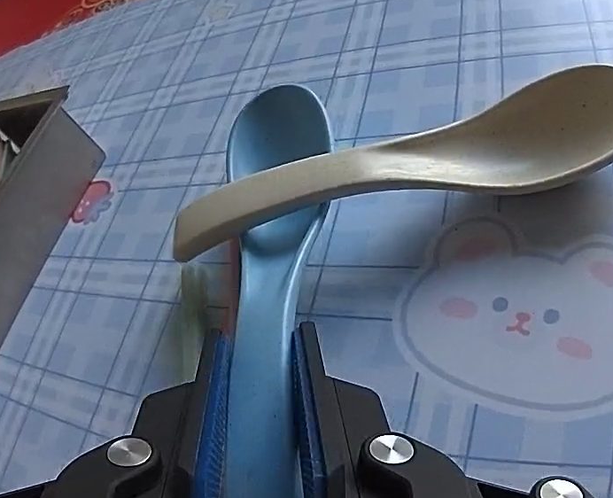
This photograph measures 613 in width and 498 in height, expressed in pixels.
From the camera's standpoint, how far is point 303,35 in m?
0.235

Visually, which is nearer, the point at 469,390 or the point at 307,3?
the point at 469,390

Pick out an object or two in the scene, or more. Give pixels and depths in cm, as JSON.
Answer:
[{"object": "beige spoon", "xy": [445, 160], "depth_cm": 14.6}, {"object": "blue spoon", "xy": [267, 302], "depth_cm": 12.5}]

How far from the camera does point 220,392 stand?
3.96 inches

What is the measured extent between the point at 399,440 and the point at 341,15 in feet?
0.664

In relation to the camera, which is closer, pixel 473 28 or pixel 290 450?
pixel 290 450

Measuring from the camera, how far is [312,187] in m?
0.140

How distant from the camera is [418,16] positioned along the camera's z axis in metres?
0.210

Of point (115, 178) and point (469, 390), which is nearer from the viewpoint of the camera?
point (469, 390)

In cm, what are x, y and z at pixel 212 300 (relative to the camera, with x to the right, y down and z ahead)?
(-3.0, 1.7, 17.3)

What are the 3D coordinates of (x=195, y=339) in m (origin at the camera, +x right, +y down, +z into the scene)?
(-0.034, 0.028, 0.163)

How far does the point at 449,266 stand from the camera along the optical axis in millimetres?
146

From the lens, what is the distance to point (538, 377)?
0.393 ft

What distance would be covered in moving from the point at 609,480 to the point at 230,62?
0.228 m

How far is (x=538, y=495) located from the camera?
6.9cm

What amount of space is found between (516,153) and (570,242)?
0.028 metres

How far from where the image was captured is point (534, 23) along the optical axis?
0.181m

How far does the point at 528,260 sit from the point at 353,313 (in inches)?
1.97
